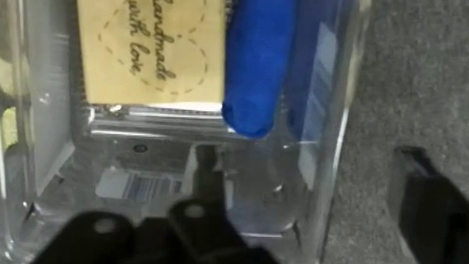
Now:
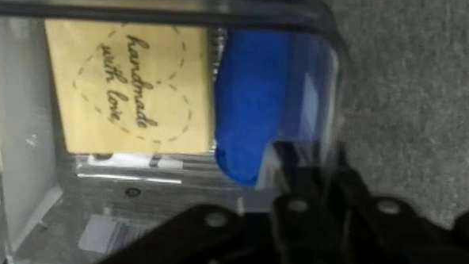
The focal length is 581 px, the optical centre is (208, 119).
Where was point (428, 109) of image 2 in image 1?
[414, 65]
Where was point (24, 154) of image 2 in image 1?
[39, 119]
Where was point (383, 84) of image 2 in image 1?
[371, 42]
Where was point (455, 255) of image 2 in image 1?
on the gripper
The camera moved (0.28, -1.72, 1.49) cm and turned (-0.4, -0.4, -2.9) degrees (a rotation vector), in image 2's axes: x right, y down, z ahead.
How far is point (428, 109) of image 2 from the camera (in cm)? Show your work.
Same point in image 1: (414, 65)
Lens distortion: small
Without the rotation = (414, 65) rotated by (0.4, 0.4, 2.9) degrees = (421, 71)
Parallax in y = 71 - 109 = -38 px
Pixels from centre = 71 - 119 = -48 px
Depth = (focal length · move down - pixels from centre · move ahead) / parallax = (581 · (-1.72) - (-48) · 1.49) / (-38) = (-999.32 - (-71.52)) / (-38) = -927.8 / (-38) = 24.4 cm
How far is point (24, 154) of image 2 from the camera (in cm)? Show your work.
Same point in image 1: (39, 119)
Lens distortion: small
Without the rotation = (39, 119) rotated by (0.4, 0.4, 2.9) degrees = (44, 107)
Parallax in y = 107 - 154 = -47 px
Pixels from centre = 107 - 119 = -12 px
Depth = (focal length · move down - pixels from centre · move ahead) / parallax = (581 · (-1.72) - (-12) · 1.49) / (-47) = (-999.32 - (-17.88)) / (-47) = -981.44 / (-47) = 20.9 cm
